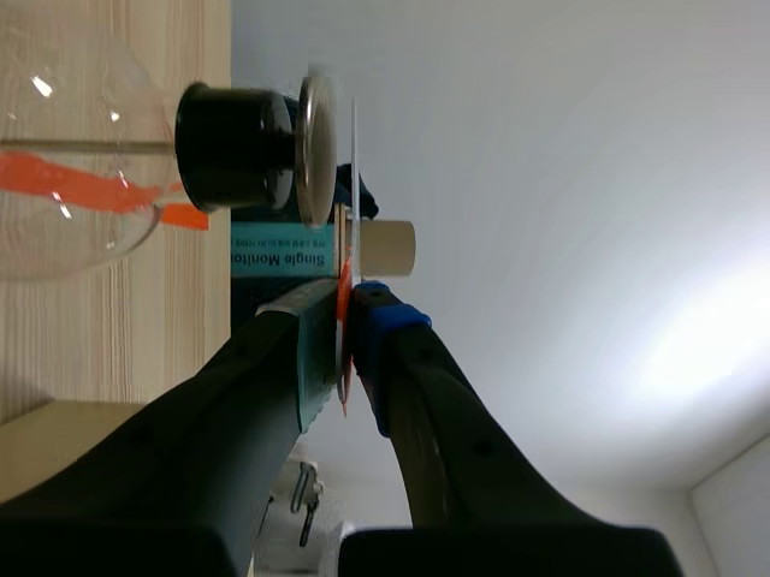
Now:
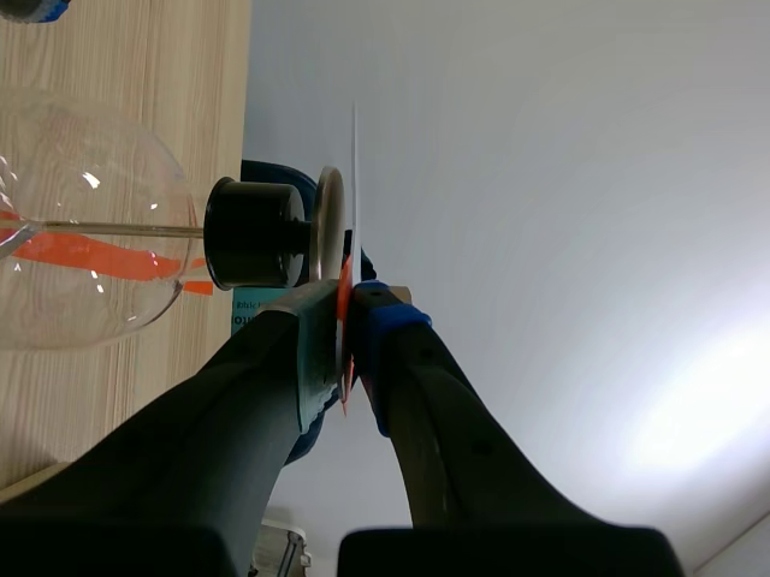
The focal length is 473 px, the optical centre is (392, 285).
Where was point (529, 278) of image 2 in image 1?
[537, 209]
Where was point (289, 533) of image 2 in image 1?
[301, 464]
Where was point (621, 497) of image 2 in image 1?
[622, 424]
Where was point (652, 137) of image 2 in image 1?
[672, 52]
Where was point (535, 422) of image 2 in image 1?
[540, 355]
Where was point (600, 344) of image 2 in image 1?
[608, 276]
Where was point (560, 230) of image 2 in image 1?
[569, 158]
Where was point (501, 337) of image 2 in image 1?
[506, 271]
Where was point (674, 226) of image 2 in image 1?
[689, 151]
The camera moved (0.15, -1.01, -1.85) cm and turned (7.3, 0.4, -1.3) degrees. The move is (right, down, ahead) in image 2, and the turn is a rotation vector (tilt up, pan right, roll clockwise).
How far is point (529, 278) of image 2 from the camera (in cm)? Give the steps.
In image 1: (537, 209)
Lens distortion: small
Without the rotation = (537, 209) rotated by (-7.3, -0.4, 1.3) degrees = (533, 273)
Disparity in y = 273 - 278 = -5 px, too small to triangulate
Depth by eye ≈ 113.4 cm
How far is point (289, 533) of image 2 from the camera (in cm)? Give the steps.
In image 1: (301, 464)
Lens distortion: small
Without the rotation = (301, 464) rotated by (-7.3, -0.4, 1.3) degrees = (287, 535)
Disparity in x = 287 - 289 = -2 px, too small to triangulate
Depth by eye ≈ 195.8 cm
